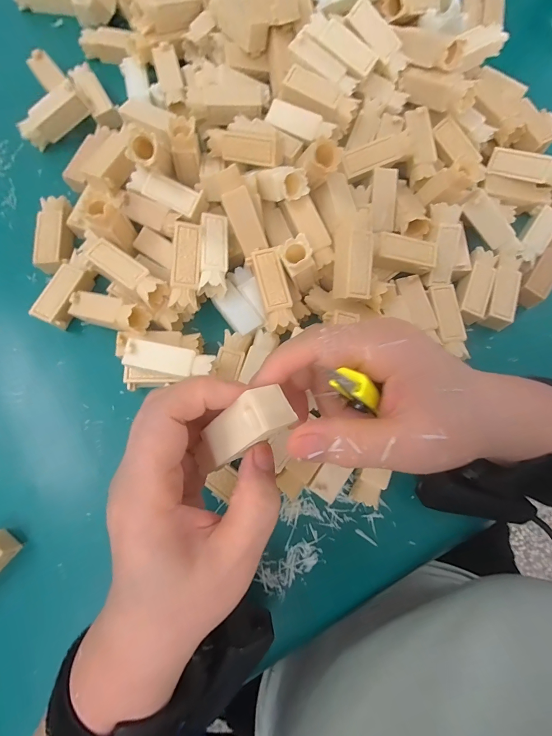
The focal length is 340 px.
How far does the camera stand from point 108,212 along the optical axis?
0.240m

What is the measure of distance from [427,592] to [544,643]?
0.141 meters

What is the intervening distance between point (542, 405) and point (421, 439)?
0.091 meters

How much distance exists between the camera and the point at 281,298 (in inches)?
9.78

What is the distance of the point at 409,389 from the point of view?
0.147 m

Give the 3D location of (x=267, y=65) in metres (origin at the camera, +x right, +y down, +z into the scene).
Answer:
(-0.008, -0.265, 0.302)

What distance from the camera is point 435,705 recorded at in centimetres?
17.9

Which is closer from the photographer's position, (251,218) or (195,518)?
(195,518)

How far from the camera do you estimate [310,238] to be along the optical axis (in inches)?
10.27

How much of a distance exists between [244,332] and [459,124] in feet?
0.834

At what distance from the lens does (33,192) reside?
0.311 metres

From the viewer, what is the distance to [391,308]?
0.270m

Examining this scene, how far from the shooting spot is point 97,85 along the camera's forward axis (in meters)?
0.312

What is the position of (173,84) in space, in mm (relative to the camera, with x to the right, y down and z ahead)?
(-87, -240, 292)

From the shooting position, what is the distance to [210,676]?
7.12 inches

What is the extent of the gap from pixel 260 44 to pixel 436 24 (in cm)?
15.0

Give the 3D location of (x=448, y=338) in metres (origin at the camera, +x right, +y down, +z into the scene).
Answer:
(0.134, -0.023, 0.268)

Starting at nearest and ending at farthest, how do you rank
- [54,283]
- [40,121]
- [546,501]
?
[546,501] → [54,283] → [40,121]

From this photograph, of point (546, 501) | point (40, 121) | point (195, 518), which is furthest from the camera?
point (40, 121)

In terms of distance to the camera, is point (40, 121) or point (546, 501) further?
point (40, 121)

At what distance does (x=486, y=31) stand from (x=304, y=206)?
0.739 ft

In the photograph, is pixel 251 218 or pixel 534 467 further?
pixel 251 218

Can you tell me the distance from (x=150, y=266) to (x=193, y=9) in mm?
243
